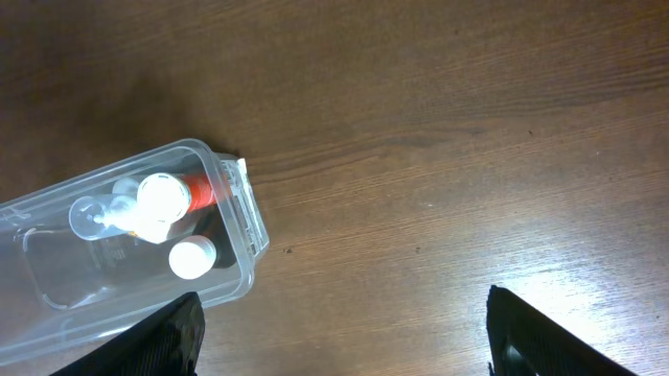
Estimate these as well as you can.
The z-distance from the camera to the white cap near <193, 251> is 25.2 cm.
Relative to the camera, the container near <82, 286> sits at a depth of 39.3 cm.
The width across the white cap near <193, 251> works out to 3.5 cm.
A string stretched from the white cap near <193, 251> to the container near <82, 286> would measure 24.7 cm.
